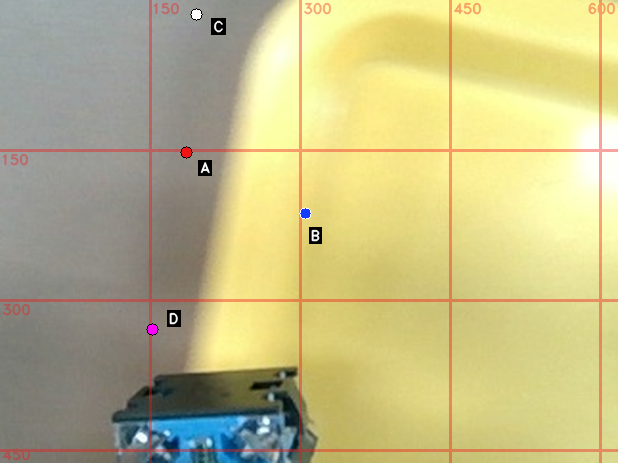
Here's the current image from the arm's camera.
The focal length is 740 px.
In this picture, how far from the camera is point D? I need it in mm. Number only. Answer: 220
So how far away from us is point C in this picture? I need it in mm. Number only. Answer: 206
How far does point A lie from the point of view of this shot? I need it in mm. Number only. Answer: 212
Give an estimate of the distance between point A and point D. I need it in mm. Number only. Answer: 54
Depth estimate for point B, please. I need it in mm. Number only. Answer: 215
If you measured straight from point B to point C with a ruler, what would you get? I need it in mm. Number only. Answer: 62
